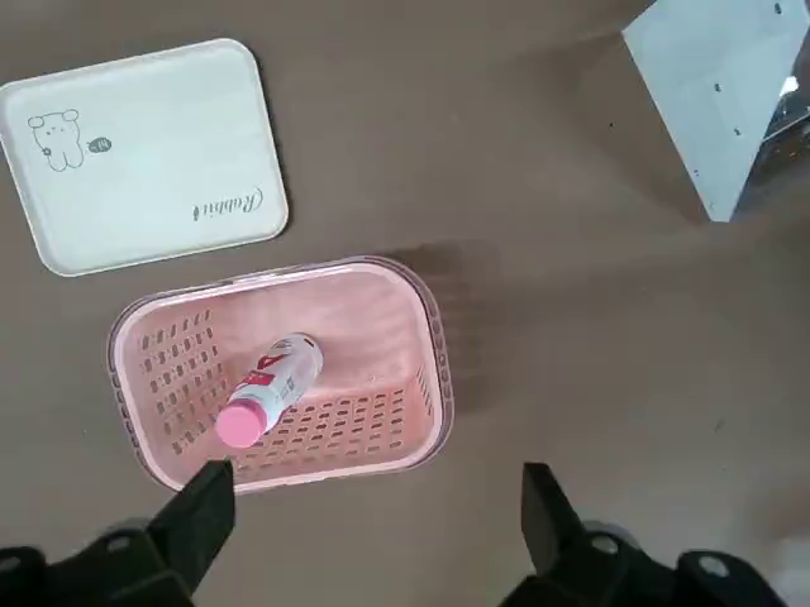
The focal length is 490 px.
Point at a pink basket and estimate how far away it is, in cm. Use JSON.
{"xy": [361, 335], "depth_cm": 59.9}
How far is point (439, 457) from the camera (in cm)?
63.1
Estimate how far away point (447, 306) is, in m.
0.592
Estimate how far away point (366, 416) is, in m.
0.548
